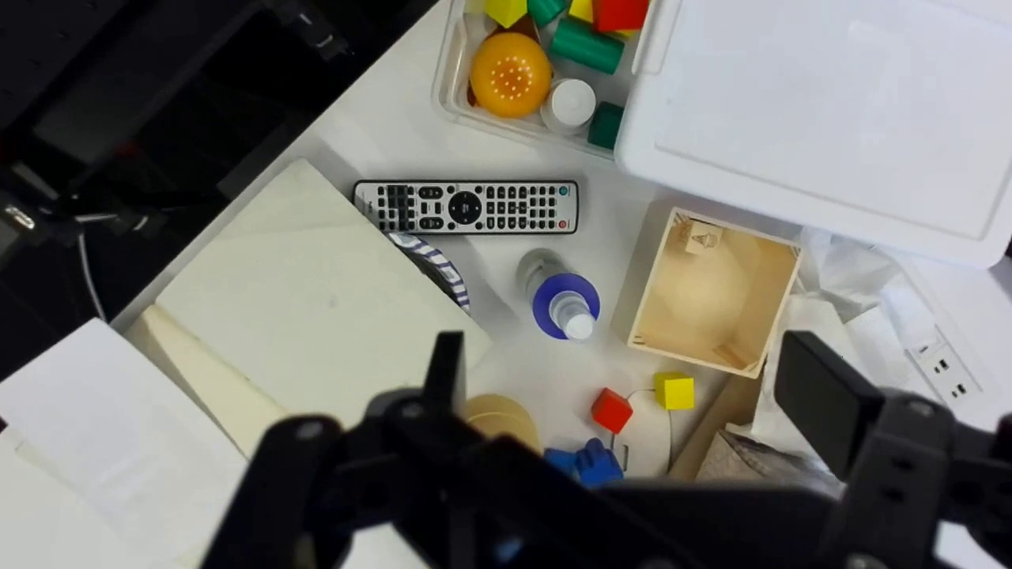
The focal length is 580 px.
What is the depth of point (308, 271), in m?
0.509
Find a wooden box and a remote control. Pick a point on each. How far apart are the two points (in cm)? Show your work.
Wooden box: pixel (711, 273), depth ≈ 59.2 cm
Remote control: pixel (437, 208), depth ≈ 53.3 cm
Offset in the image plane ≈ 27.9 cm
Depth offset = 59.2 - 53.3 = 5.9 cm
Straight-line distance = √(offset in the image plane² + depth offset²) = √(27.9² + 5.9²) = 28.5 cm
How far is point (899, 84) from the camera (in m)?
0.458
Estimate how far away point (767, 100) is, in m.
0.450
